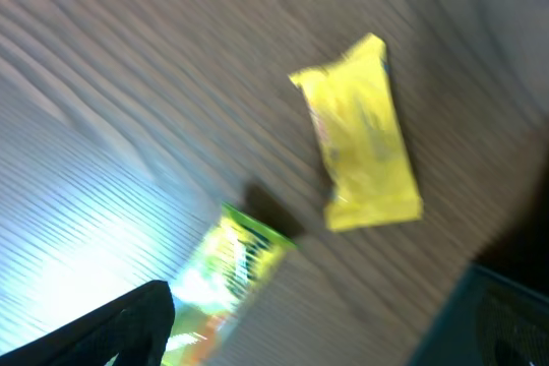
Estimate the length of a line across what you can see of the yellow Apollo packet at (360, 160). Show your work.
True size ≈ 10.5 cm
Opposite edges: (337, 62), (375, 224)
Size in the image = √((375 - 337)² + (224 - 62)²) = 166 px
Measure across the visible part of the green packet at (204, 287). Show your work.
True size ≈ 4.8 cm
Opposite edges: (181, 272), (241, 312)
Size in the image = √((241 - 181)² + (312 - 272)²) = 72 px
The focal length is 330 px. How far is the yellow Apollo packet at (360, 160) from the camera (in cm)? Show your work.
Distance = focal length · true size / size in the image = 330 · 10.5 / 166 = 20.9 cm
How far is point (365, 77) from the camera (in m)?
0.199
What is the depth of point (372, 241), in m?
0.240
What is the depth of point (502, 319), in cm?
8.2
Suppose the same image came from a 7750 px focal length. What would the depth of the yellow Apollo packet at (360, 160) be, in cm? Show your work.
Distance = focal length · true size / size in the image = 7750 · 10.5 / 166 = 490.2 cm
